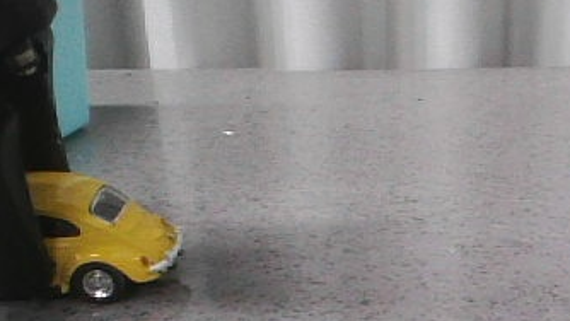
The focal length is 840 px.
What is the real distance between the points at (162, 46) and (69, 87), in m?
0.222
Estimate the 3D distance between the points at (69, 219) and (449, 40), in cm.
47.3
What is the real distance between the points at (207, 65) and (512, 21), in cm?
28.5
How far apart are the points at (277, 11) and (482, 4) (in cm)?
18.0
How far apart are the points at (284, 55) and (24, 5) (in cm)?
48.6
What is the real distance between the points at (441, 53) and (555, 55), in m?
0.104
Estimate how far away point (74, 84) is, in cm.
52.4
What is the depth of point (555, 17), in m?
0.734
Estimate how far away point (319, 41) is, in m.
0.717
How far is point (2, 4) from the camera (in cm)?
25.5
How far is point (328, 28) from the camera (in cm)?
71.9
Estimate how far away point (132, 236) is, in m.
0.313
